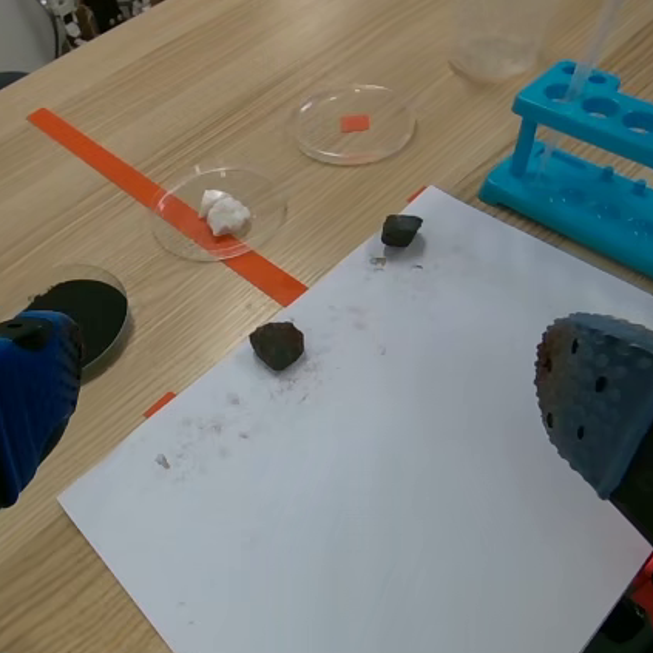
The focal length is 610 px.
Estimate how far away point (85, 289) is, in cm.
37.8
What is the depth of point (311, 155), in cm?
43.5
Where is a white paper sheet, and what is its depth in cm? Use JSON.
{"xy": [405, 487], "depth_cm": 28.0}
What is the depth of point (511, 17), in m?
0.431
